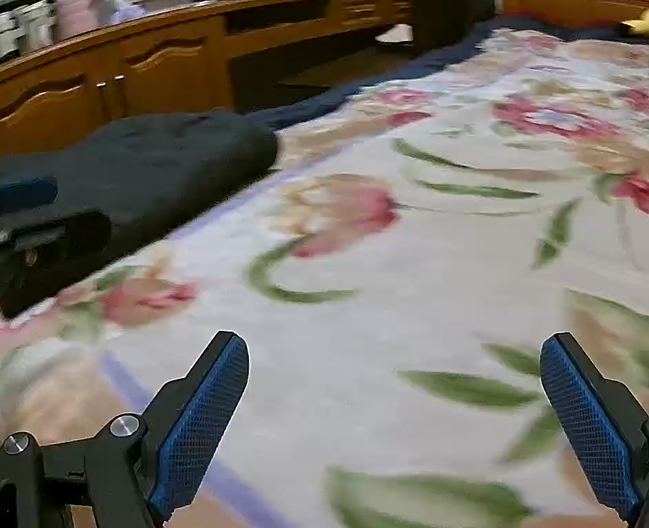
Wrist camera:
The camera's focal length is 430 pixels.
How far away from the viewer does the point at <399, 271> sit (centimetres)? 30.3
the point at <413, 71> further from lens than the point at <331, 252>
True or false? true
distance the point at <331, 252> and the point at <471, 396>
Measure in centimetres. 16.0
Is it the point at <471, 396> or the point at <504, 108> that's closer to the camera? point at <471, 396>
